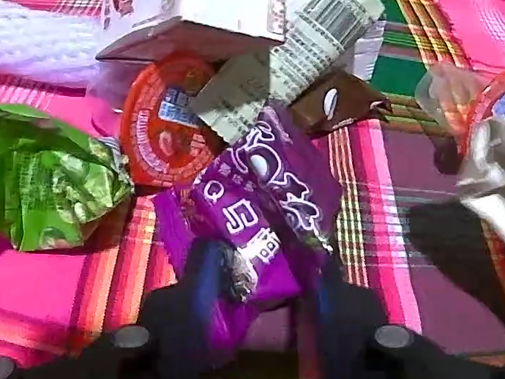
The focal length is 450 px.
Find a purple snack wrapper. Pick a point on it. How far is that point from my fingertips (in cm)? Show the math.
Where the fingertips would meet: pixel (263, 250), depth ≈ 13.1 cm
Purple snack wrapper: pixel (271, 194), depth ≈ 11.4 cm
Forward = object depth - fingertip depth = 11.4 - 13.1 = -1.7 cm
Right of the fingertips ≈ 0.2 cm
Down from the fingertips ≈ -1.9 cm
Straight-line distance = sqrt(forward^2 + right^2 + down^2) = sqrt((-1.7)^2 + 0.2^2 + (-1.9)^2) = 2.6 cm
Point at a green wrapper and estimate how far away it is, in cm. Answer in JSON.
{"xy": [19, 171], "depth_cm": 12.5}
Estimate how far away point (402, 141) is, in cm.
18.8
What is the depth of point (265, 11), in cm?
12.8
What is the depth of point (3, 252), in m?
0.127
